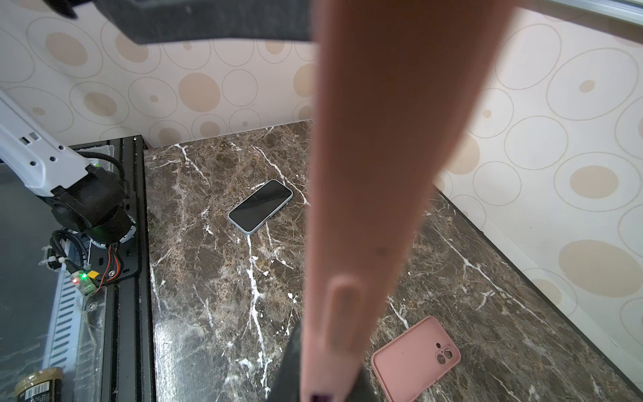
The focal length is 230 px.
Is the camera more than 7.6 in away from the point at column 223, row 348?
yes
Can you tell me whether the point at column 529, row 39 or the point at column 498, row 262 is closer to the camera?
the point at column 529, row 39
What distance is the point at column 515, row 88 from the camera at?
around 18.6 in
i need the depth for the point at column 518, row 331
around 17.0 in
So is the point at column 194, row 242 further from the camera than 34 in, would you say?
no
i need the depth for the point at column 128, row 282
around 15.5 in
